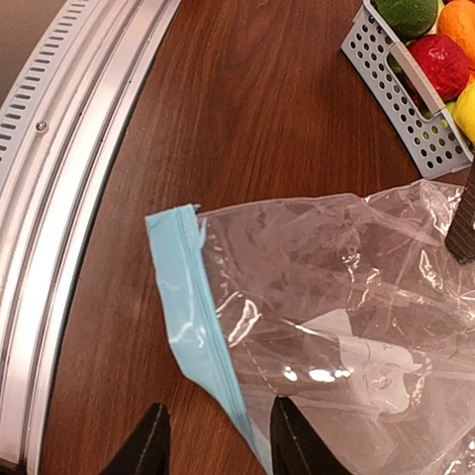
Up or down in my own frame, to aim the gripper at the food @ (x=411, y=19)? up
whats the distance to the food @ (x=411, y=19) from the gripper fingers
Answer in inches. 14.0 in
